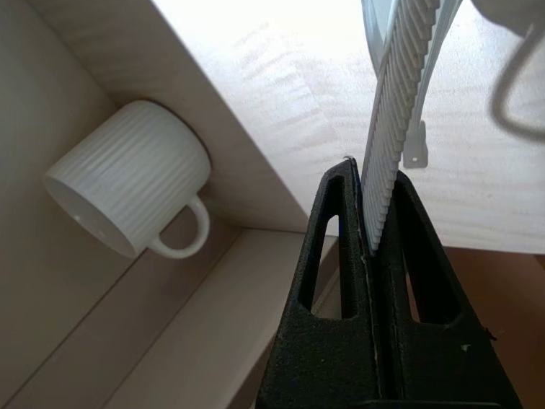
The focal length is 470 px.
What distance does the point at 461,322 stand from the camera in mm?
82

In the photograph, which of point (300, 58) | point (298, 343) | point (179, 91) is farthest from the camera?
point (179, 91)

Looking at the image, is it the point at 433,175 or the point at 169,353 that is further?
the point at 169,353

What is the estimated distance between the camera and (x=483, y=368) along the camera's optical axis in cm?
7.5

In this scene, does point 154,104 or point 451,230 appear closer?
point 451,230

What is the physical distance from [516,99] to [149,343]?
0.346 metres

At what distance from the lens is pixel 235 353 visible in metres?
0.342

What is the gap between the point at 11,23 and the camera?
1.257 feet

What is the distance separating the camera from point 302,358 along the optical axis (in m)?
0.079

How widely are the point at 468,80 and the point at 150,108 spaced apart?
0.253 metres

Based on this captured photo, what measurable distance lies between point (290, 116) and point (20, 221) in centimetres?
23.8

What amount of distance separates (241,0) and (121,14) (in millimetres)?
118

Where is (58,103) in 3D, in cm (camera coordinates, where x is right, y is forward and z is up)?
(-17.3, 40.2, 8.3)

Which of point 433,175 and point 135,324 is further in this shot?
point 135,324

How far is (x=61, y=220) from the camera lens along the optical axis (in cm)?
40.4

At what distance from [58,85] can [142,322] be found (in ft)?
0.689

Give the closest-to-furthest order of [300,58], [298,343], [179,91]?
[298,343] → [300,58] → [179,91]

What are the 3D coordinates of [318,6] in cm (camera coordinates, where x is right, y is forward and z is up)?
(2.3, 22.0, 9.5)

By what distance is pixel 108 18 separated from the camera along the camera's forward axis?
0.339 m

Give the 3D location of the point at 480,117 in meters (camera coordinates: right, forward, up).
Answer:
(0.097, 0.208, 0.041)

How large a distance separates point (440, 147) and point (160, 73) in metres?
0.211

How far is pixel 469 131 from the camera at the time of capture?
21.7 centimetres

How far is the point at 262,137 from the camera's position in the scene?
1.072 feet
